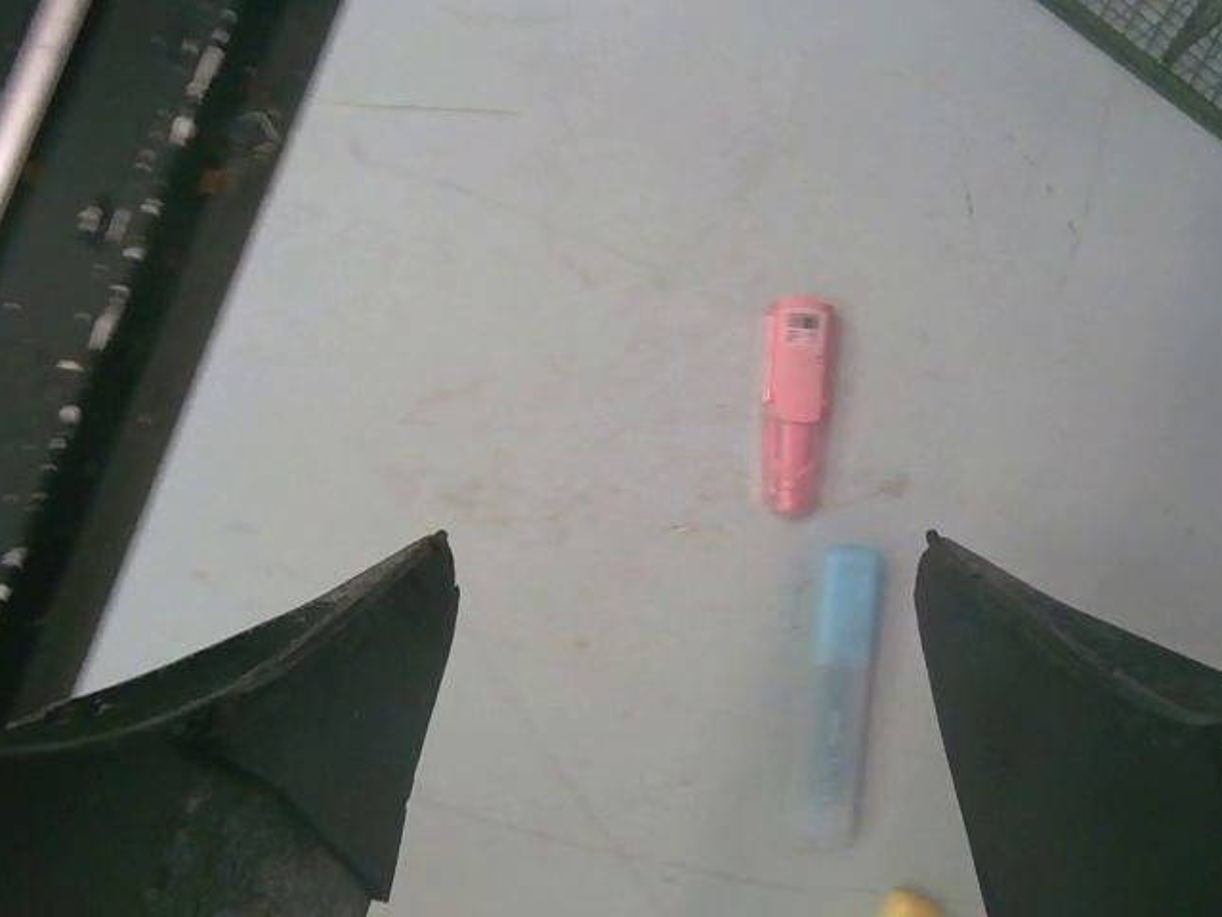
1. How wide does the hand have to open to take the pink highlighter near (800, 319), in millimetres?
25 mm
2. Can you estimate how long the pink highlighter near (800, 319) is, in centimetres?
8.5 cm
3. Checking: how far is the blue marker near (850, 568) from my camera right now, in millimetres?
319 mm
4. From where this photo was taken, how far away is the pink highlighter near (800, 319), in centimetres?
31.9 cm
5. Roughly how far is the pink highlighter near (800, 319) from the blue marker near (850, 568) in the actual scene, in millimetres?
98 mm
